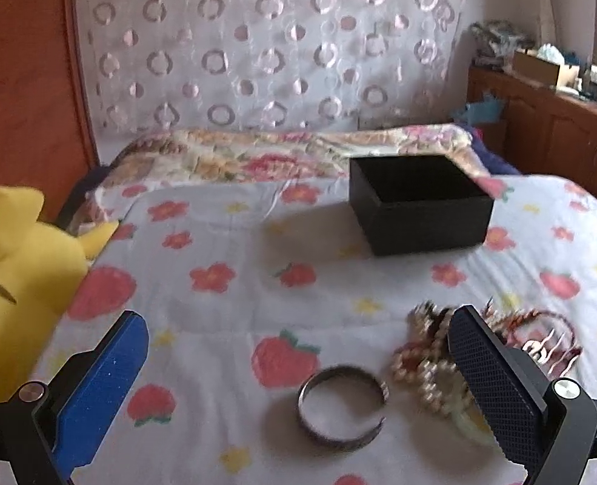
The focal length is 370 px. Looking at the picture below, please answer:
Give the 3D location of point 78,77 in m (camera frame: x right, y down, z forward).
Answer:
(-0.765, -0.551, 1.031)

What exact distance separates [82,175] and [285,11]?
140.7 cm

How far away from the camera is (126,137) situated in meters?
2.06

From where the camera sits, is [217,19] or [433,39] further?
[433,39]

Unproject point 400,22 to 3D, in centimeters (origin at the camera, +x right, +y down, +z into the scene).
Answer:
(60.6, -127.0, 184.6)

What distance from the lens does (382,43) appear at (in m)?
1.92

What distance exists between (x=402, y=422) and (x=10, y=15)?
111.5 centimetres

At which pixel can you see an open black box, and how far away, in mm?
(420, 204), 329 mm

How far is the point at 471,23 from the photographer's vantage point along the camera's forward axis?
186.7cm

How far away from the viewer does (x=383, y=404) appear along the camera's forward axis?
0.23 meters

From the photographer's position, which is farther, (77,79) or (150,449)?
(77,79)

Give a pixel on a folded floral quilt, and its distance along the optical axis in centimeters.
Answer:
(288,153), 133.6 centimeters

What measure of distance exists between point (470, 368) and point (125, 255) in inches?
14.21

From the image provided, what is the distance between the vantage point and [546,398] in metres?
0.06

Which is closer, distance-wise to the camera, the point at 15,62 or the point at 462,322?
the point at 462,322

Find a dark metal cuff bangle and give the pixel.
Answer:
(342,407)

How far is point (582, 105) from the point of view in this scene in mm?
1221

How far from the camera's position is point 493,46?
178.6 centimetres

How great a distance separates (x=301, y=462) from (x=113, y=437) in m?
0.12

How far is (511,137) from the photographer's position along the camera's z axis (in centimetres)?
176.9
